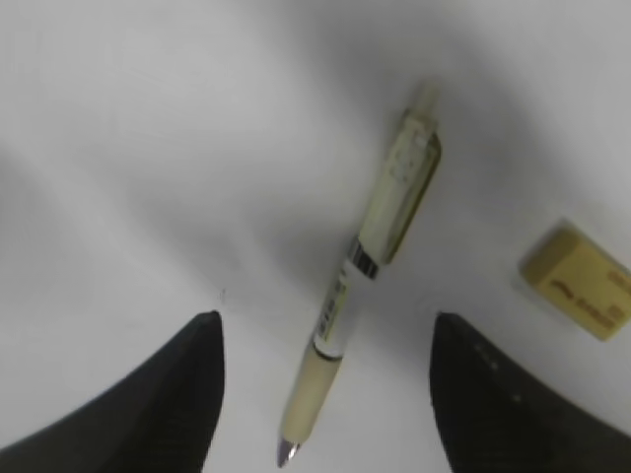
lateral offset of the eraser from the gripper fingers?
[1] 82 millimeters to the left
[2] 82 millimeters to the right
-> 2
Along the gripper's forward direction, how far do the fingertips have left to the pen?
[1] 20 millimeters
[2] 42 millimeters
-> 2
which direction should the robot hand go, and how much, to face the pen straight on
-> 15 millimeters to the right, 6 millimeters up.
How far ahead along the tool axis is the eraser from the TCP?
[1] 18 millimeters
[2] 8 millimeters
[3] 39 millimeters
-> 3
